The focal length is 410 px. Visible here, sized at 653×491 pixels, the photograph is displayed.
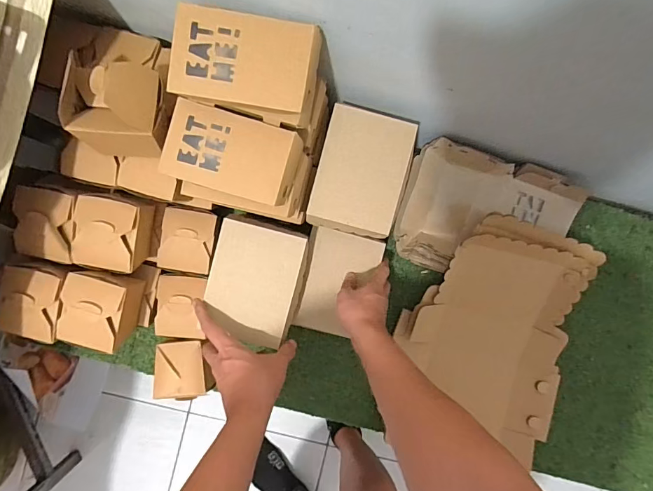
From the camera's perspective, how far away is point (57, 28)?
525 mm

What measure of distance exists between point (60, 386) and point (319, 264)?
94.7cm

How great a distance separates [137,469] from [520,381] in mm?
1088

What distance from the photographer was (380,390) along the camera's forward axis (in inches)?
18.73

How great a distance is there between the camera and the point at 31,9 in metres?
0.427

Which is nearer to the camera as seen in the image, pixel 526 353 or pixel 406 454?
pixel 406 454

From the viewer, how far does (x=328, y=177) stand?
597 mm

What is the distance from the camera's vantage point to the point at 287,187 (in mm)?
516

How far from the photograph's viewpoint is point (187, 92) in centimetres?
43.9

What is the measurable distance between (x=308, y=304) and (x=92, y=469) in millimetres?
984

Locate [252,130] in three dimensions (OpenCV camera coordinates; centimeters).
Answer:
(-8.7, -13.6, 48.8)

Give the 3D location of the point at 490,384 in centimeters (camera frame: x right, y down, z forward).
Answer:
(30.1, 25.5, 75.9)

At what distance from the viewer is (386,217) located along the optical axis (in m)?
0.602

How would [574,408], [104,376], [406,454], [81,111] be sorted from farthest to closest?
[104,376] > [574,408] > [81,111] > [406,454]

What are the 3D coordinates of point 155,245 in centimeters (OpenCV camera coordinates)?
(-27.4, 0.1, 66.5)

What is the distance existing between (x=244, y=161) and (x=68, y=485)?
1.231 m

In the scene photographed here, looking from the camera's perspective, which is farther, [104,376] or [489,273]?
[104,376]

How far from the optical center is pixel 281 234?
1.962 ft

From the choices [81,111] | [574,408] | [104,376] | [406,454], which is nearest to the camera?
[406,454]

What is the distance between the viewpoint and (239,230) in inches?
23.42

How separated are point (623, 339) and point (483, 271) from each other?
32.1cm

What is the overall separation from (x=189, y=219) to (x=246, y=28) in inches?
12.41
